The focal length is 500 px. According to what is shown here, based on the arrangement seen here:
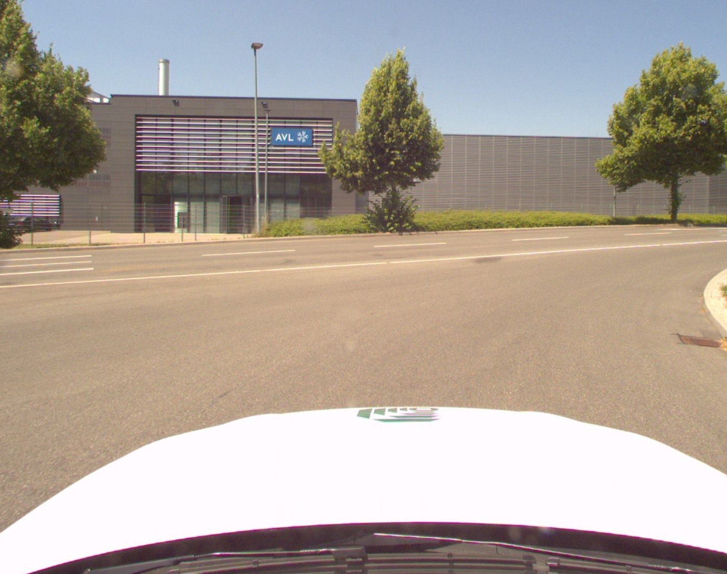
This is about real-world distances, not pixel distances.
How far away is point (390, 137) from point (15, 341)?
18272 millimetres

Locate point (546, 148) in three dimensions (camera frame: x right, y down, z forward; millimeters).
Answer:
(16547, -12218, 42990)

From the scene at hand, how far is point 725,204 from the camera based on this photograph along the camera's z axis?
44.0 metres

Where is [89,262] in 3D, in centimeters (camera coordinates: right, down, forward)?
(-777, -74, 1484)

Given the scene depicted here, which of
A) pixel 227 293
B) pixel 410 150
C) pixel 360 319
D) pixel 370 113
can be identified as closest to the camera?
pixel 360 319

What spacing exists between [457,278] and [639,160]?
892 inches

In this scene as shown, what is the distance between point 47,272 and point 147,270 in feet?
7.69

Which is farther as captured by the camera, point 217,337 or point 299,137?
point 299,137

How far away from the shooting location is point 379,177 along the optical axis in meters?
22.5

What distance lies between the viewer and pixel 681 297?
908 cm

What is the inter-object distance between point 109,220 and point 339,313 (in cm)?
4575

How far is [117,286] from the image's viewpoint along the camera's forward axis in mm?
10748

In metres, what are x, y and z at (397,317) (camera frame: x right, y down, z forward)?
(0.52, 0.41, 7.42)

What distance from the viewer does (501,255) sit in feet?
50.6

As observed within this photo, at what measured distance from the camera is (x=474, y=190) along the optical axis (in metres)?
43.6

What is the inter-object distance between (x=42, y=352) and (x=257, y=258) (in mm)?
9631

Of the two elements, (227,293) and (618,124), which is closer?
(227,293)

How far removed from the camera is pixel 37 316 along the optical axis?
26.0ft

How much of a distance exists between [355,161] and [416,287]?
44.1 ft

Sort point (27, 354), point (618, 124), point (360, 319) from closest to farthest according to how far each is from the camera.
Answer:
point (27, 354), point (360, 319), point (618, 124)

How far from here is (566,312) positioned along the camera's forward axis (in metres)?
7.77

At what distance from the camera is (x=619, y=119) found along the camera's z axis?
28.1m

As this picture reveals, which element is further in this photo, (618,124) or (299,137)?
(299,137)
